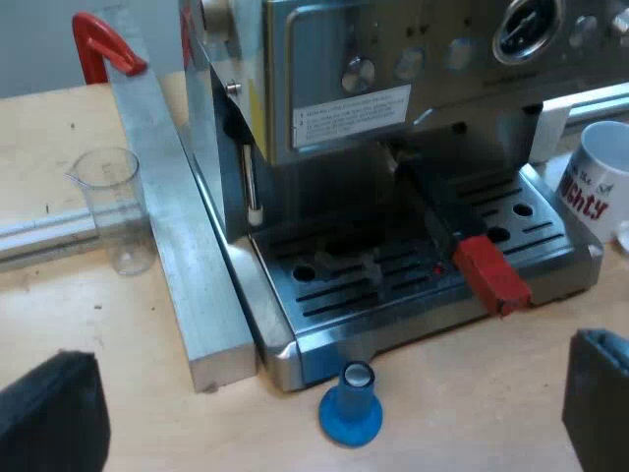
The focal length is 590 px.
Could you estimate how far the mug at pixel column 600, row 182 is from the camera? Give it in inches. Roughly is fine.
approx. 22in
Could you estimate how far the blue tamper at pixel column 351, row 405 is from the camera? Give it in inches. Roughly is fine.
approx. 17in
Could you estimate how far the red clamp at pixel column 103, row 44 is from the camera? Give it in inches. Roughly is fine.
approx. 28in
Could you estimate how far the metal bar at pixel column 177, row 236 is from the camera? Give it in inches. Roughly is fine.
approx. 21in
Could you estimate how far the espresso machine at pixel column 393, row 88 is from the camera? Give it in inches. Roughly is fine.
approx. 13in
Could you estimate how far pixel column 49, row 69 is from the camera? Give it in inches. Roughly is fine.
approx. 36in
